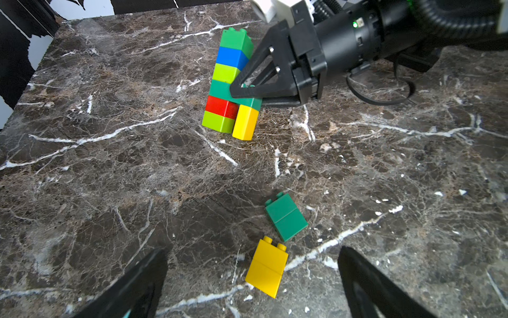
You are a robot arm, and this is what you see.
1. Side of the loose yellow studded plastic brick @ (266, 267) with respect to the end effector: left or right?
right
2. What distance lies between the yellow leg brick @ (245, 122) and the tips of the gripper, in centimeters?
around 16.1 centimeters
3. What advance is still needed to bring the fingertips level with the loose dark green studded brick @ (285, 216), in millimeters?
around 83 millimeters
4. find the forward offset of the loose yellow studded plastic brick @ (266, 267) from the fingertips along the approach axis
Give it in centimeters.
around 4.8 centimeters
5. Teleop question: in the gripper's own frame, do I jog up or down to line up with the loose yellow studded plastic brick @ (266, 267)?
down
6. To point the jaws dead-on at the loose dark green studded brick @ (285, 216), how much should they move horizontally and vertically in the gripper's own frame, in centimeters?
right by 4.0 centimeters, down by 5.7 centimeters
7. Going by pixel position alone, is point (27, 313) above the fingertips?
no
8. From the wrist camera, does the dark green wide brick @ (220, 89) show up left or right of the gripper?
left
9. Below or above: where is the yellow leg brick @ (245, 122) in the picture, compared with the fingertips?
above
